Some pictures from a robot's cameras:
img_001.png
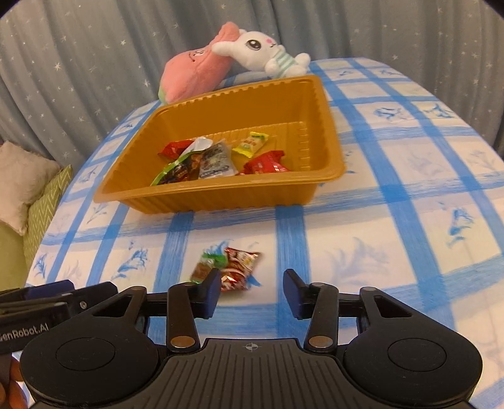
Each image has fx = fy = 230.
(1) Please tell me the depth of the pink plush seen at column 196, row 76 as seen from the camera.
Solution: Approximately 0.41 m
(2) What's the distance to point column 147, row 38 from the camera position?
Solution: Approximately 0.52 m
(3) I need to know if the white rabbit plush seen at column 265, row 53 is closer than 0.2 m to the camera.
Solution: No
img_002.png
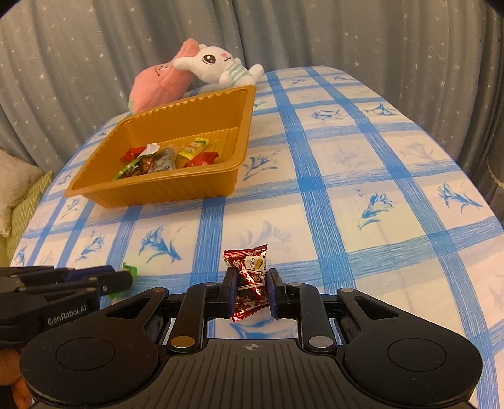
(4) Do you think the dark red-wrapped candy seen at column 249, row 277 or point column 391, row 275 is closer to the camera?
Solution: The dark red-wrapped candy seen at column 249, row 277
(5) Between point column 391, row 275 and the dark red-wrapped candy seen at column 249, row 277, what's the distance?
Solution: Approximately 0.12 m
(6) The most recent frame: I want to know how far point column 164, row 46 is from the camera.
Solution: Approximately 0.61 m
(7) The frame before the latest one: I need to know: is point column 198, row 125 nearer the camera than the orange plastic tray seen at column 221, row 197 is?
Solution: No
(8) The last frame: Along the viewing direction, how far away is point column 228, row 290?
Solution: Approximately 0.10 m
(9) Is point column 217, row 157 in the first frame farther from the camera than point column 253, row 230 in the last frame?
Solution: Yes
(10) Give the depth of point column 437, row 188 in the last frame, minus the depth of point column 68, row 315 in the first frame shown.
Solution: 0.11 m
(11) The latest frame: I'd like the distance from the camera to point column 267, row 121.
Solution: Approximately 0.38 m
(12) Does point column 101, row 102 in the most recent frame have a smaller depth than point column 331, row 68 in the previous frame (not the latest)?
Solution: No
